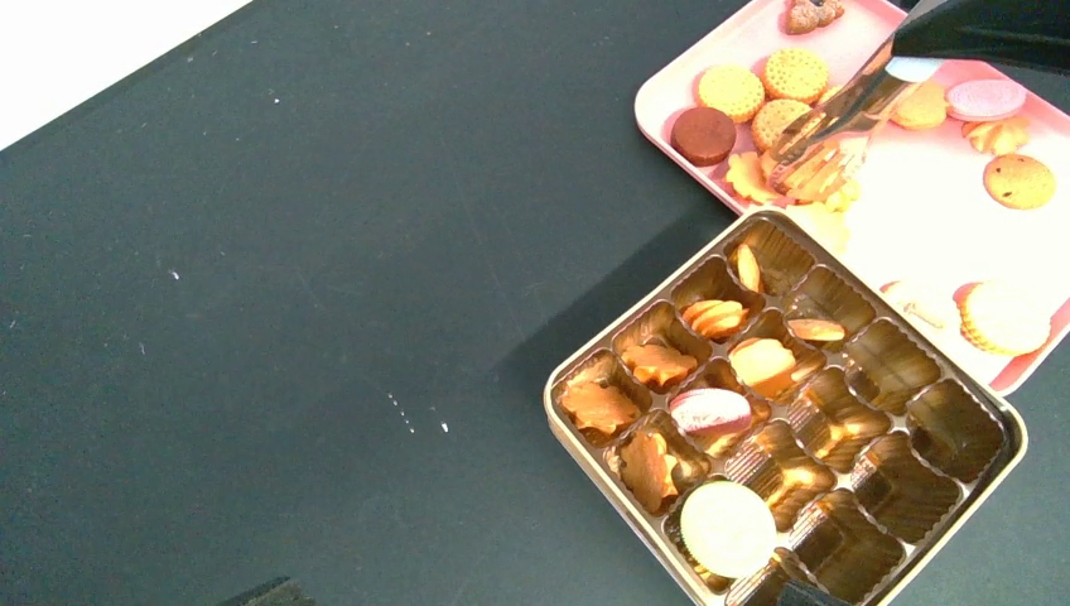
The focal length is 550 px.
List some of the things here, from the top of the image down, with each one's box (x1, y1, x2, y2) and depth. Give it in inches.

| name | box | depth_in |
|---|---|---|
| pink tray | [635, 0, 1070, 395] | 14.5 |
| almond cookie | [761, 48, 829, 104] | 15.9 |
| almond cookie | [698, 64, 765, 124] | 15.8 |
| pink oval cookie | [946, 80, 1027, 122] | 15.0 |
| almond cookie | [891, 81, 949, 130] | 15.2 |
| almond cookie | [751, 98, 810, 153] | 15.3 |
| round chocolate cookie | [670, 107, 737, 167] | 15.1 |
| almond cookie | [961, 116, 1030, 155] | 14.9 |
| almond cookie | [726, 152, 782, 205] | 14.6 |
| almond cookie | [983, 154, 1056, 210] | 14.5 |
| almond cookie | [736, 244, 763, 293] | 12.6 |
| round yellow cookie | [959, 282, 1051, 356] | 13.1 |
| almond cookie | [787, 318, 847, 342] | 12.2 |
| leaf-shaped cookie | [561, 383, 640, 436] | 11.9 |
| pink oval cookie | [669, 388, 752, 436] | 11.5 |
| leaf-shaped cookie | [621, 429, 678, 514] | 11.2 |

